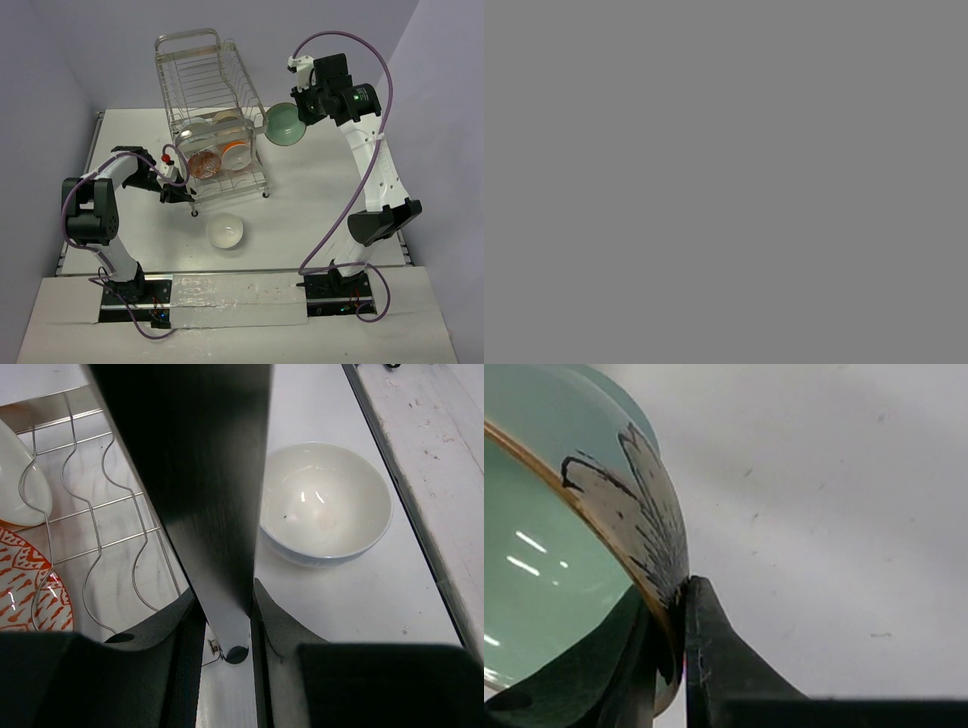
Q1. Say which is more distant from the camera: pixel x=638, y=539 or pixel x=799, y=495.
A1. Farther: pixel x=799, y=495

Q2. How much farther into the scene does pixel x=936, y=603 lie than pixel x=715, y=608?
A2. I'd say 40.8 cm.

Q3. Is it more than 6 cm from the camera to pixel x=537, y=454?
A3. Yes

